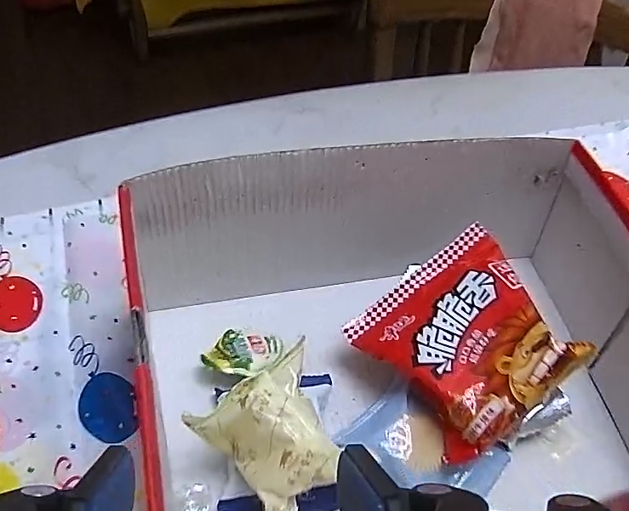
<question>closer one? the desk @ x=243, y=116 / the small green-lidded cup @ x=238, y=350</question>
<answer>The small green-lidded cup</answer>
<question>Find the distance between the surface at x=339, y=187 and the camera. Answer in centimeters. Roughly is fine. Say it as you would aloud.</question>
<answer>Thirty-six centimetres</answer>
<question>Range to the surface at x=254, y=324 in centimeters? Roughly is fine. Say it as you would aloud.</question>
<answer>Thirty-nine centimetres</answer>
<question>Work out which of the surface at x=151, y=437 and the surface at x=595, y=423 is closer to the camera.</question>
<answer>The surface at x=151, y=437</answer>
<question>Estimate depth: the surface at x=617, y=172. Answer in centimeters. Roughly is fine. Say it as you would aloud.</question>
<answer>Fifty-four centimetres</answer>
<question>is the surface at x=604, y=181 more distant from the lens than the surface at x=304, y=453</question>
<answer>Yes</answer>
